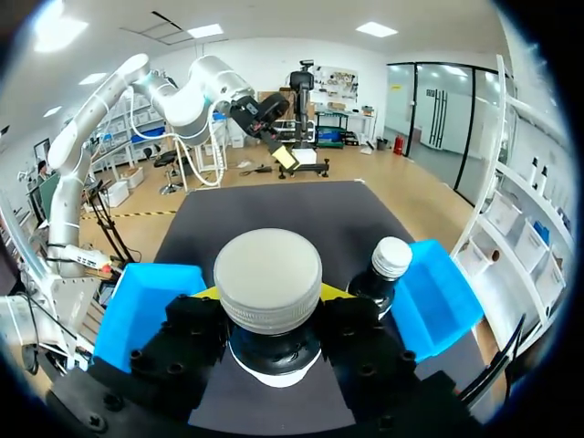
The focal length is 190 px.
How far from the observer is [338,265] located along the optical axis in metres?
0.396

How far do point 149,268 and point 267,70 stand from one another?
4203mm

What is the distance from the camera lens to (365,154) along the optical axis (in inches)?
135.57

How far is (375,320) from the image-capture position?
69 millimetres

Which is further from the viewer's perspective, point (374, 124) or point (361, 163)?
point (374, 124)

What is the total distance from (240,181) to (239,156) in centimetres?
100.6

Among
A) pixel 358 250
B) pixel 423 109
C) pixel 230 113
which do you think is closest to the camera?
pixel 230 113

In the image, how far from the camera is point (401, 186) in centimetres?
239.9

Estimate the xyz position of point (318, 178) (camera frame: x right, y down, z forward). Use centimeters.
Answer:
(48.7, -47.0, 251.7)

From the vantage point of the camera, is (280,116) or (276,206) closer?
(280,116)

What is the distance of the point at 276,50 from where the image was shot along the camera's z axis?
2925 mm

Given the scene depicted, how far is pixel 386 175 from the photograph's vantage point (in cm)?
267.7

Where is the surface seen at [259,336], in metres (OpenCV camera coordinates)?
(-0.010, 0.055, 0.074)

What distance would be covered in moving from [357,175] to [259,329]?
9.396 feet

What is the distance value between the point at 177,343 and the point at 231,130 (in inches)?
164.48

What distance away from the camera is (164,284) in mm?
309

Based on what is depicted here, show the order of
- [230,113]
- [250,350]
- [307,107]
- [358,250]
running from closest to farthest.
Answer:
1. [250,350]
2. [230,113]
3. [358,250]
4. [307,107]

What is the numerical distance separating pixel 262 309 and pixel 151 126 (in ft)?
14.860

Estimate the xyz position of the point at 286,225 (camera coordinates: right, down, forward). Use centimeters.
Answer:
(1.2, 3.2, 51.1)

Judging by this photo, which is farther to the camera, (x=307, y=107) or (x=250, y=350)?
(x=307, y=107)

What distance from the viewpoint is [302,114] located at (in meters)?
2.215

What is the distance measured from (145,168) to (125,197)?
123.0cm

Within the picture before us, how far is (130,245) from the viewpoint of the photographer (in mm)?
1400
